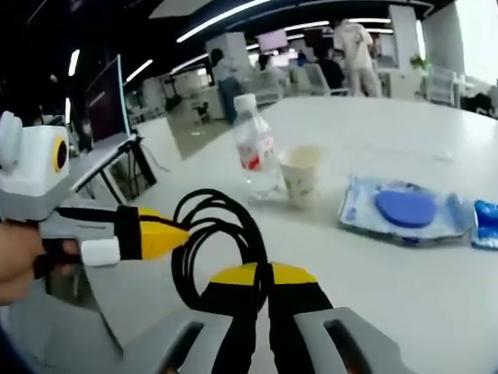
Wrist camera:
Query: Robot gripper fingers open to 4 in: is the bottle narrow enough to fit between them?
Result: Yes
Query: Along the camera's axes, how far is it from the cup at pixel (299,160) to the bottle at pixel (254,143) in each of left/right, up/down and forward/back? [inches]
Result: Left by 2.5 in / up by 1.0 in / forward by 0.3 in
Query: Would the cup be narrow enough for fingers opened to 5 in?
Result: Yes
